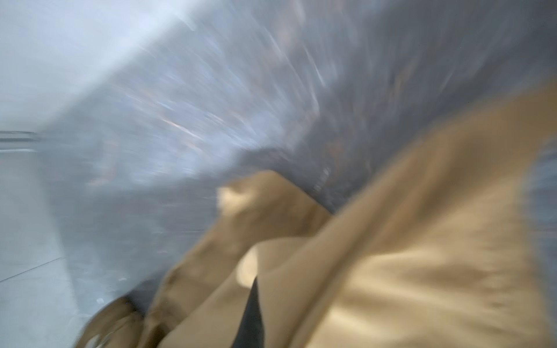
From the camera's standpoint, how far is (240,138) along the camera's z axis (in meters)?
0.17

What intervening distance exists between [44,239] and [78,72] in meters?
0.46

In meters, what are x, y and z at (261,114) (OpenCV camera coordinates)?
(-0.006, -0.045, 0.160)

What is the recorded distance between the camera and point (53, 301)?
47.9cm

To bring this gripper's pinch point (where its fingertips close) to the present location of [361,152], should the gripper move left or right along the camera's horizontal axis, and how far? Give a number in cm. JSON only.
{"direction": "right", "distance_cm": 6.3}

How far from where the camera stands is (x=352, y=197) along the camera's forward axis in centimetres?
13.7

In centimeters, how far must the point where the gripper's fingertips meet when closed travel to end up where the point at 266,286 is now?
1.2

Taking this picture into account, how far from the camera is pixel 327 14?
128 millimetres

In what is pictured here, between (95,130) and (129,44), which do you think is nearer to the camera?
(129,44)

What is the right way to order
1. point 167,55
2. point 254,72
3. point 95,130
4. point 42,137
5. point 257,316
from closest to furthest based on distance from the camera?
point 257,316, point 254,72, point 167,55, point 95,130, point 42,137

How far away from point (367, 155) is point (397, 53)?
57 mm

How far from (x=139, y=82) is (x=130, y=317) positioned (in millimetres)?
325

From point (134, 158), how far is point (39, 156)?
362 mm

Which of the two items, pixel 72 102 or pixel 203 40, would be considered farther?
pixel 72 102

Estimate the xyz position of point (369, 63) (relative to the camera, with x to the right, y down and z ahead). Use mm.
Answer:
(63, -64, 121)

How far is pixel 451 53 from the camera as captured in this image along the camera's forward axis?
10.4 centimetres

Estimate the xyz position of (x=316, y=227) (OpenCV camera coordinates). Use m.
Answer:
(0.037, 0.039, 0.151)

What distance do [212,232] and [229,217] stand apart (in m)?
0.03

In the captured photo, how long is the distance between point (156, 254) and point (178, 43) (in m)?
0.24

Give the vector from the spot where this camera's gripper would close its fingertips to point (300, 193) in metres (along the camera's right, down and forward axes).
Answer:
(0.026, -0.036, 0.059)

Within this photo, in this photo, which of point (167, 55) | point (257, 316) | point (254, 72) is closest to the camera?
point (257, 316)

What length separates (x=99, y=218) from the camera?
326mm

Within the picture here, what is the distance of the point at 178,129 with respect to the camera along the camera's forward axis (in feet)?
0.68

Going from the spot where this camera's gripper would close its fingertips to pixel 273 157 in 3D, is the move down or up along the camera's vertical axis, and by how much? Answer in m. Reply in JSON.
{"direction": "up", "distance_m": 0.063}

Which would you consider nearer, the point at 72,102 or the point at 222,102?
the point at 222,102

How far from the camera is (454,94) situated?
105mm

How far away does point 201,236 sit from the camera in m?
0.21
